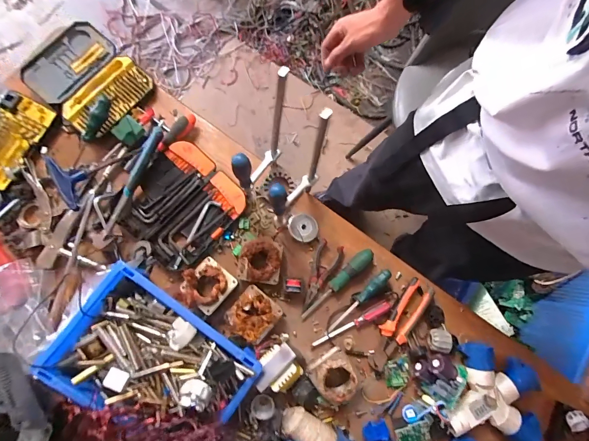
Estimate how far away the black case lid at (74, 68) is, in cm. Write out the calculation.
Edges: (32, 91), (99, 31)
Physical size across the line of sight ≈ 19.1 cm
Size in the image = √((99 - 32)² + (91 - 31)²) = 90 px
Focal length ≈ 320 px
Depth = focal length · physical size / size in the image = 320 · 19.1 / 90 = 67.9 cm
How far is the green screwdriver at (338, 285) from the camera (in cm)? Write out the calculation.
Edges: (301, 315), (373, 252)
Physical size across the line of sight ≈ 19.2 cm
Size in the image = √((373 - 301)² + (315 - 252)²) = 96 px
Depth = focal length · physical size / size in the image = 320 · 19.2 / 96 = 64.0 cm
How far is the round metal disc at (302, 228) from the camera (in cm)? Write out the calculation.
Edges: (287, 228), (318, 228)
Physical size across the line of sight ≈ 6.5 cm
Size in the image = 318 - 287 = 31 px
Depth = focal length · physical size / size in the image = 320 · 6.5 / 31 = 67.1 cm
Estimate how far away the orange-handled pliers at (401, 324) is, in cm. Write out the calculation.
Edges: (428, 288), (382, 350)
Physical size across the line of sight ≈ 15.6 cm
Size in the image = √((428 - 382)² + (350 - 288)²) = 77 px
Depth = focal length · physical size / size in the image = 320 · 15.6 / 77 = 64.8 cm
